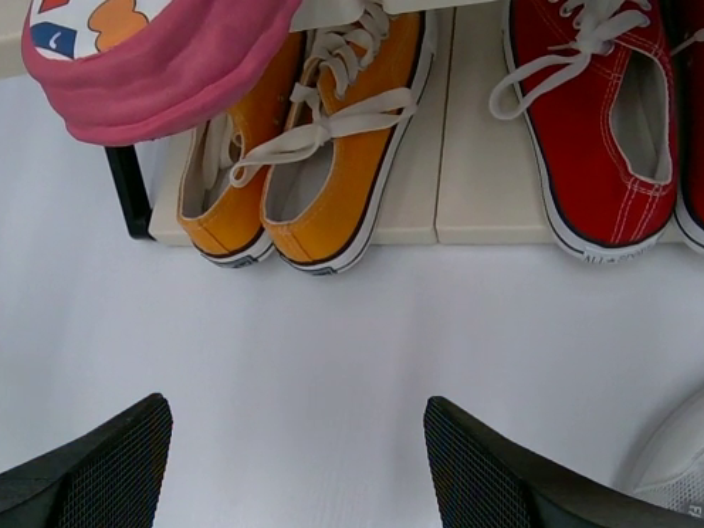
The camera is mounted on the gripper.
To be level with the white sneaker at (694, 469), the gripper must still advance 1.7 inches.
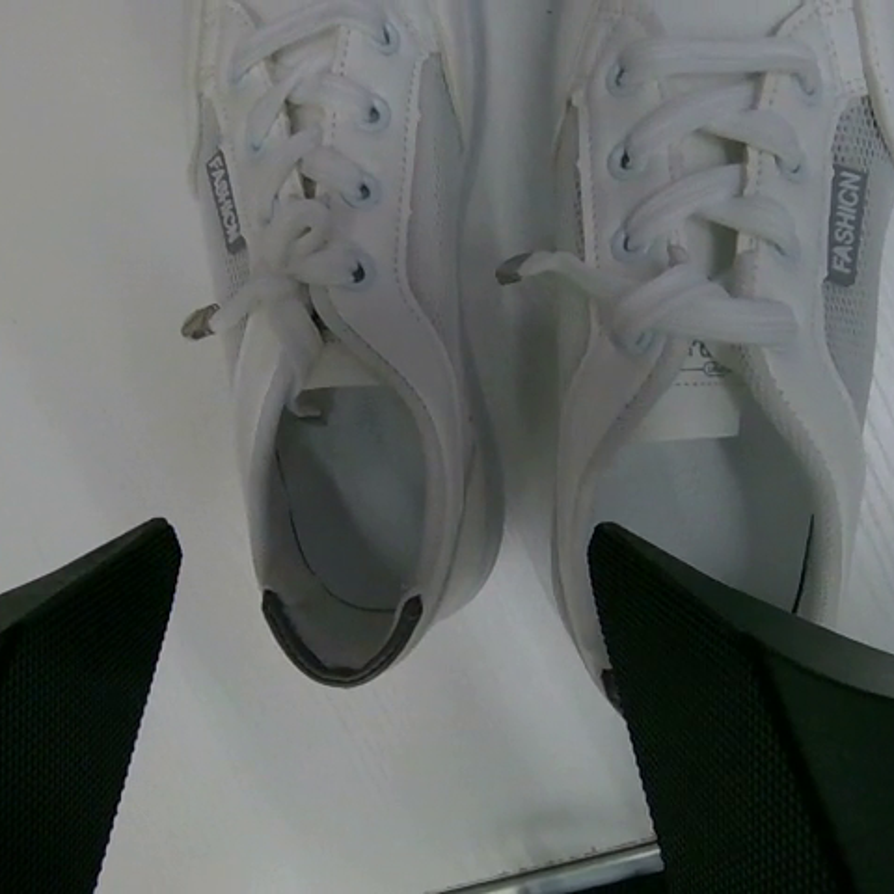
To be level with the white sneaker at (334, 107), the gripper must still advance 3.3 inches.
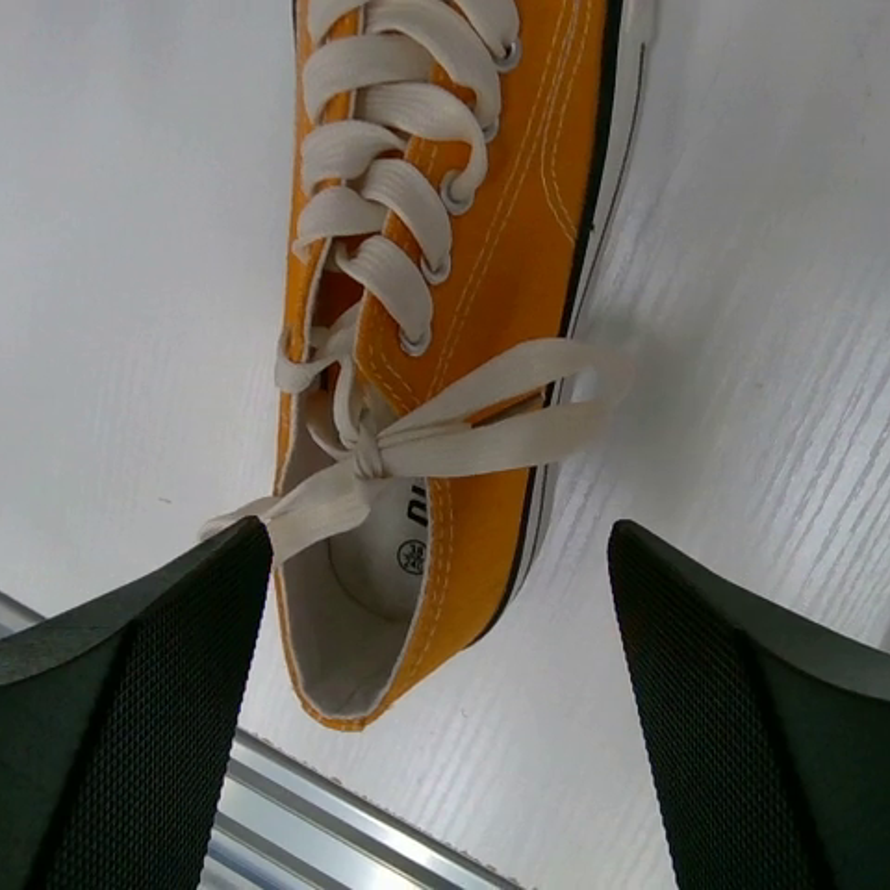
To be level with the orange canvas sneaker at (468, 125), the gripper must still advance 2.6 inches.
